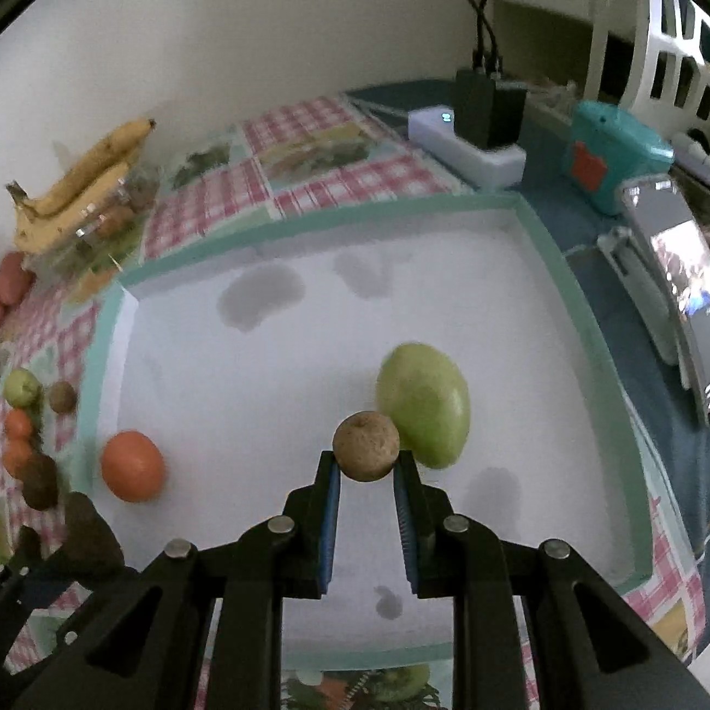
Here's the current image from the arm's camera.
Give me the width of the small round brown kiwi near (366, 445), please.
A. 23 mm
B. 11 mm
A
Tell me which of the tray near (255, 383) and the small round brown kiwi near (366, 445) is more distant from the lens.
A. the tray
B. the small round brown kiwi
A
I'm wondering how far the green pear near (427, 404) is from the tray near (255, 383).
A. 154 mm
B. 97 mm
B
